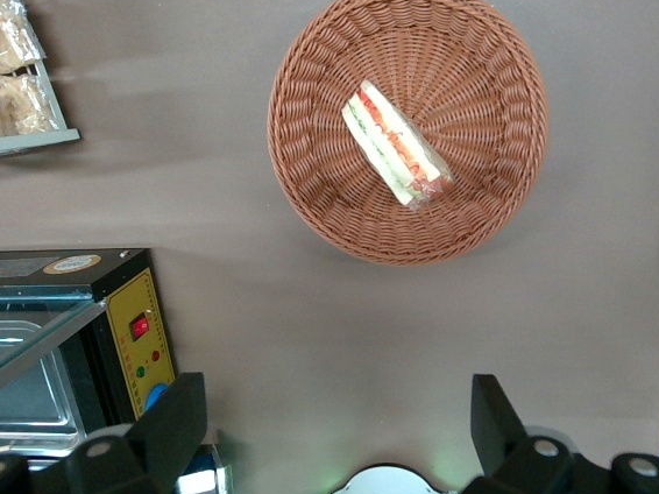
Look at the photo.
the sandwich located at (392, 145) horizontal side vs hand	Right.
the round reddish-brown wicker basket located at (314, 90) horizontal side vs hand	Left.
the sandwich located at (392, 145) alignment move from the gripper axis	3.0 centimeters right, 9.3 centimeters up.
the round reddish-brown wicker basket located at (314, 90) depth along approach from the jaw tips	37.3 centimeters.
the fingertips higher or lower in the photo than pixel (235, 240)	Lower.
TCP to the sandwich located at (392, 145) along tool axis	29.4 centimeters.
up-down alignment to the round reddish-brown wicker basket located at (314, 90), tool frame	15.6 centimeters up.
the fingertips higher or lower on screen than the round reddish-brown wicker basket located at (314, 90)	Lower.
